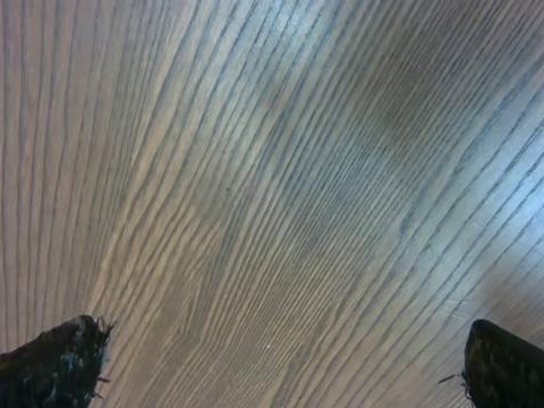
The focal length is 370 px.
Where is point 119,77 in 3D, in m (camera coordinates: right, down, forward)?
(-0.088, -0.074, 0.217)

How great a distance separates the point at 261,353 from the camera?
291mm

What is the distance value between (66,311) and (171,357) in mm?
97

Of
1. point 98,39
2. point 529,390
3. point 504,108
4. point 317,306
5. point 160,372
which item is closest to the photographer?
point 529,390

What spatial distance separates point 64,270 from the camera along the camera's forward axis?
29.5 cm

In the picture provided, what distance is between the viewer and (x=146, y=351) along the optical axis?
318mm

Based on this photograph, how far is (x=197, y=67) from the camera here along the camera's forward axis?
20.5 centimetres

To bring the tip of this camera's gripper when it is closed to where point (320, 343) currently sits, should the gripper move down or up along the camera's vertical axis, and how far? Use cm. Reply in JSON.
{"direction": "down", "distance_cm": 7.1}

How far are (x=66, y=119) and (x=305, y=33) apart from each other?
15.9cm

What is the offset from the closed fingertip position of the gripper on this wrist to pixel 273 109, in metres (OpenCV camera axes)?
(-0.003, -0.088, 0.112)

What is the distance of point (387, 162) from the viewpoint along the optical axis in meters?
0.206

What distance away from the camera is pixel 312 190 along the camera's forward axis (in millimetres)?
223

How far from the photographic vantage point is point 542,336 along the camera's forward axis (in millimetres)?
233

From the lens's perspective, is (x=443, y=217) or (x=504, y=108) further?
(x=443, y=217)

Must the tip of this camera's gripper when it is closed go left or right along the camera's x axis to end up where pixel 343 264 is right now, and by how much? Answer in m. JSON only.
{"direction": "right", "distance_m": 0.043}

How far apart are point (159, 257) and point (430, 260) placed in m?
0.186

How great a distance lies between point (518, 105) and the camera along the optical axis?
179mm

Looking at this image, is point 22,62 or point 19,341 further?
point 19,341

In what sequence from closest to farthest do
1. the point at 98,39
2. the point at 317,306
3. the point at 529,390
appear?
the point at 529,390 < the point at 98,39 < the point at 317,306

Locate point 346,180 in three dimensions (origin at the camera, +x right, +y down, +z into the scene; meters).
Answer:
(0.044, -0.014, 0.216)

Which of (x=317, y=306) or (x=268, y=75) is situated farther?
(x=317, y=306)

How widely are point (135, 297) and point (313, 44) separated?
0.743ft

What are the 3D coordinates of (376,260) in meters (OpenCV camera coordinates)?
(0.068, 0.036, 0.234)

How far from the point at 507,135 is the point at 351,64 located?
0.090 meters

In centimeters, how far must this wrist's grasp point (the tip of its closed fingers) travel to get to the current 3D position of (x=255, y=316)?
18.8

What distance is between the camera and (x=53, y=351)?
7.6cm

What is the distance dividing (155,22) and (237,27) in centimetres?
4.5
